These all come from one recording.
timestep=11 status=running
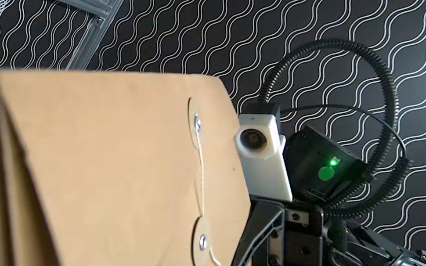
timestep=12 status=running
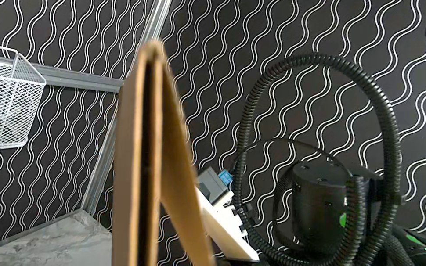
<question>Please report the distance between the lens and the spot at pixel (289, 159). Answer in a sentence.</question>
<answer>The spot at pixel (289, 159) lies at roughly 0.758 m from the camera.</answer>
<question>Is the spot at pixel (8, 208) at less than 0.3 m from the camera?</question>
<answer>Nope.</answer>
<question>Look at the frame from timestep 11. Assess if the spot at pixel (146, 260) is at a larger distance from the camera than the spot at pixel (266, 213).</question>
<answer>Nope.</answer>
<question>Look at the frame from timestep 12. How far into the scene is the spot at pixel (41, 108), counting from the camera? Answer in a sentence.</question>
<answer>The picture puts the spot at pixel (41, 108) at a depth of 0.599 m.</answer>
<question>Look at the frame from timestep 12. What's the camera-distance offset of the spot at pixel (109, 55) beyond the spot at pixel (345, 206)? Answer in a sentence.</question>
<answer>Along the viewing axis, the spot at pixel (109, 55) lies beyond the spot at pixel (345, 206) by 0.459 m.</answer>
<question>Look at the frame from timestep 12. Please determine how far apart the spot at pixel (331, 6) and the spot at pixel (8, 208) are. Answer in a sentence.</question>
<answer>The distance of the spot at pixel (331, 6) from the spot at pixel (8, 208) is about 0.856 m.</answer>
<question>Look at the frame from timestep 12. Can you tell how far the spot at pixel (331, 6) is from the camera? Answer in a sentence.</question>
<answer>From the look of it, the spot at pixel (331, 6) is 0.720 m from the camera.</answer>
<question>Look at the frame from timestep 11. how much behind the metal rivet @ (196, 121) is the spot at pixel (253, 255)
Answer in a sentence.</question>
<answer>Subtracting the depth of the metal rivet @ (196, 121) from that of the spot at pixel (253, 255) gives 0.060 m.</answer>
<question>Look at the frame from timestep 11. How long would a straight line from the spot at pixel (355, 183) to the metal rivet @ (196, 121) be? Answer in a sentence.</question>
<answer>The estimated distance from the metal rivet @ (196, 121) to the spot at pixel (355, 183) is 0.200 m.</answer>
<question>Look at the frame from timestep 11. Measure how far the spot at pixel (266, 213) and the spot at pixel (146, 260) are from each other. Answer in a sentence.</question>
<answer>The distance of the spot at pixel (266, 213) from the spot at pixel (146, 260) is about 0.164 m.</answer>
